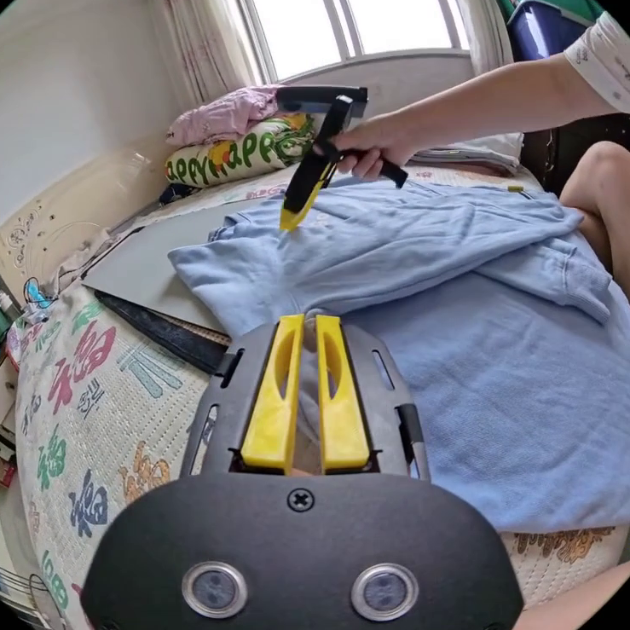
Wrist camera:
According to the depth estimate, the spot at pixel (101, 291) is 58 cm from the camera.
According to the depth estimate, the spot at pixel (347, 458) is 6 cm from the camera.
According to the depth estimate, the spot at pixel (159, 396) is 25 cm from the camera.
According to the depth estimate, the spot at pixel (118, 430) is 23 cm from the camera.
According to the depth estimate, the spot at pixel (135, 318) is 39 cm from the camera.
